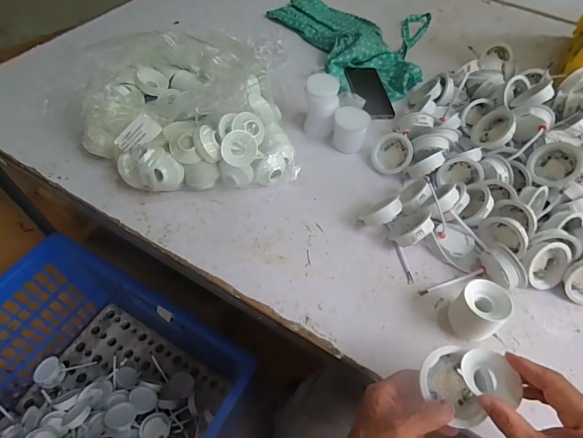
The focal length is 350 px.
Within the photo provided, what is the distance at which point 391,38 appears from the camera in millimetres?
943

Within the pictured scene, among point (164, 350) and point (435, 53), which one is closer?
point (435, 53)

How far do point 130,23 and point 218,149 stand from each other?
1.774ft

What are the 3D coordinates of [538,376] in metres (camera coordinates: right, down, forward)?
(0.220, 0.140, 0.315)

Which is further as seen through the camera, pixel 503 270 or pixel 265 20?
pixel 265 20

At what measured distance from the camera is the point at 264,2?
0.97 meters

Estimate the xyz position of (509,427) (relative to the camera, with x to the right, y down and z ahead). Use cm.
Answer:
(18.5, 17.7, 30.1)

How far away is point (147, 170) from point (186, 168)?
0.06 meters

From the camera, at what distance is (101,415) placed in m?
0.89

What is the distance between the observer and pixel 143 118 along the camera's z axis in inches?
21.96

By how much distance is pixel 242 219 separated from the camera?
0.57 metres

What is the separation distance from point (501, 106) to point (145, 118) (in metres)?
0.65

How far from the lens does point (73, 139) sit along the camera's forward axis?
0.62m

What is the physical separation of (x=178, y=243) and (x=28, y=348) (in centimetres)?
78.2

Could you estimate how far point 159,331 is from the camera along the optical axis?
1148 millimetres

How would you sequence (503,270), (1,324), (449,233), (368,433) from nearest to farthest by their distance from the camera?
(368,433), (503,270), (449,233), (1,324)

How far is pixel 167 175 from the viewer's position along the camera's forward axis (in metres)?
0.55

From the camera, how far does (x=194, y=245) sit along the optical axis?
54.3 cm

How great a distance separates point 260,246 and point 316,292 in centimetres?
11.2

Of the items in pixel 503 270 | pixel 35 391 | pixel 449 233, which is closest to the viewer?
pixel 503 270

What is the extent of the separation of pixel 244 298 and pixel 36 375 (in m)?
0.88

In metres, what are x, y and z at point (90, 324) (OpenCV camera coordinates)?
(-0.652, 0.342, 1.145)

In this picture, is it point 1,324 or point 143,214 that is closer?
point 143,214
